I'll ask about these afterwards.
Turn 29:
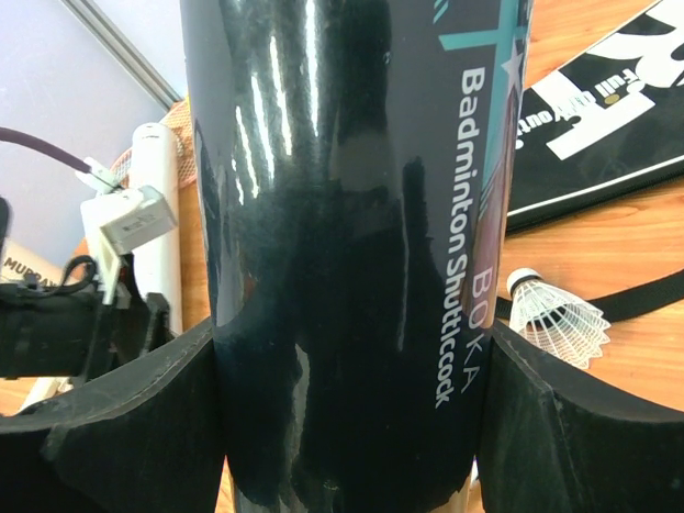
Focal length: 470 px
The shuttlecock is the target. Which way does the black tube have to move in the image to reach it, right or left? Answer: right
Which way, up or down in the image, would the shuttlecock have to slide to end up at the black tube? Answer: up
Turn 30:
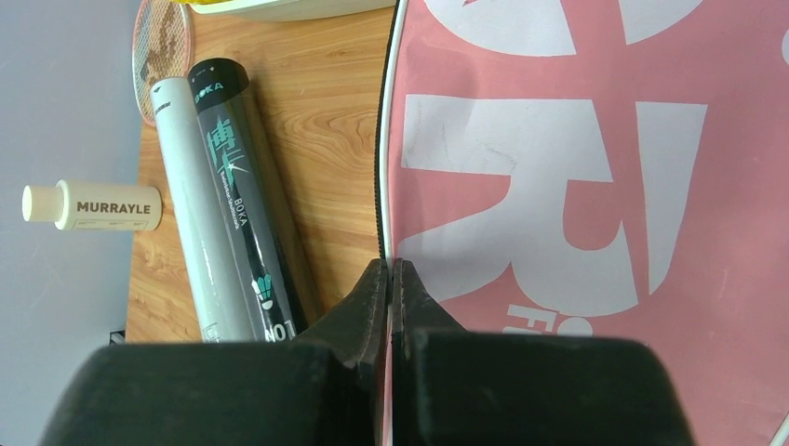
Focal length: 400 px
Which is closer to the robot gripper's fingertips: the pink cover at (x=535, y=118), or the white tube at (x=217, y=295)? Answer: pink cover
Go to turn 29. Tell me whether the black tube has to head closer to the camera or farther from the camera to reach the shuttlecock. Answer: farther
